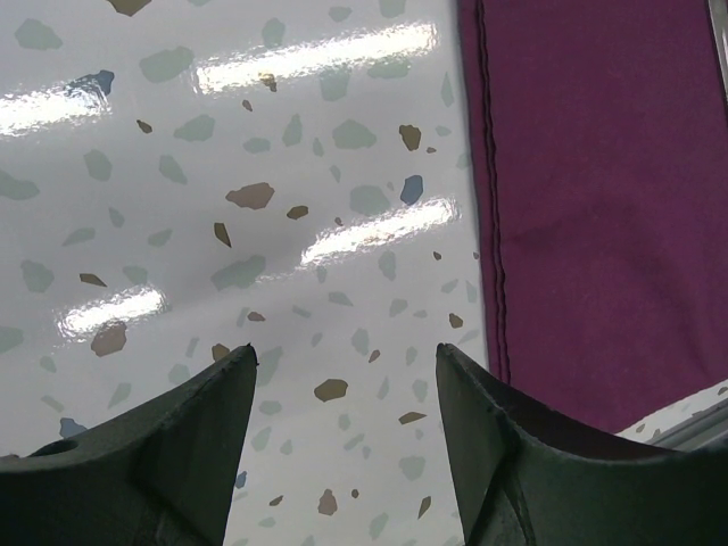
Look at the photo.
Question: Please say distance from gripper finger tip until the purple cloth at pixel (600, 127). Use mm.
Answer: 206 mm.

